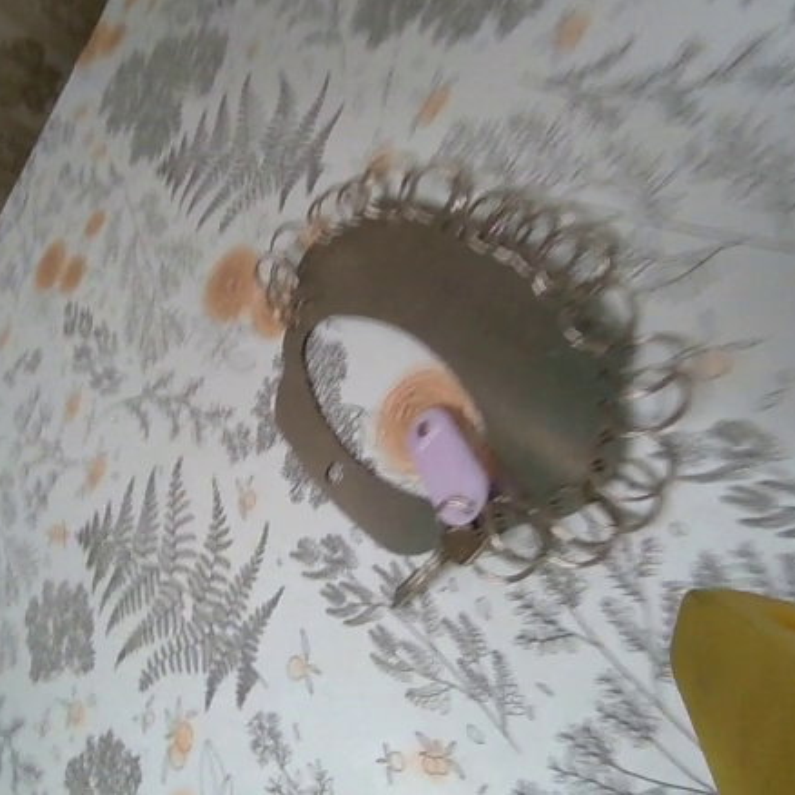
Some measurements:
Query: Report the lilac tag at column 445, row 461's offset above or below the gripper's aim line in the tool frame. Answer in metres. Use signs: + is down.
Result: 0.066
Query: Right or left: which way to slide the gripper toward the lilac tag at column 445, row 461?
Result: right
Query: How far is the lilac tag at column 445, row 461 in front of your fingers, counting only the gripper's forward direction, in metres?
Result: 0.140
